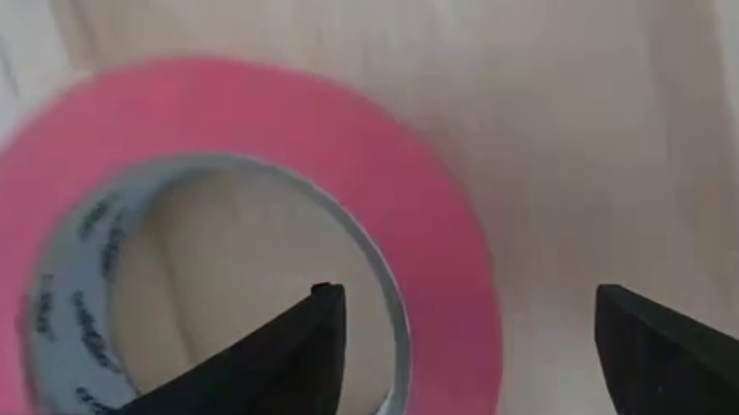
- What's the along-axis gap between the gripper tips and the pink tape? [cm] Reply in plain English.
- Ignoring sideways offset, the pink tape is ahead of the fingertips along the approach axis by 1cm.
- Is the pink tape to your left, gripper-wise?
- yes
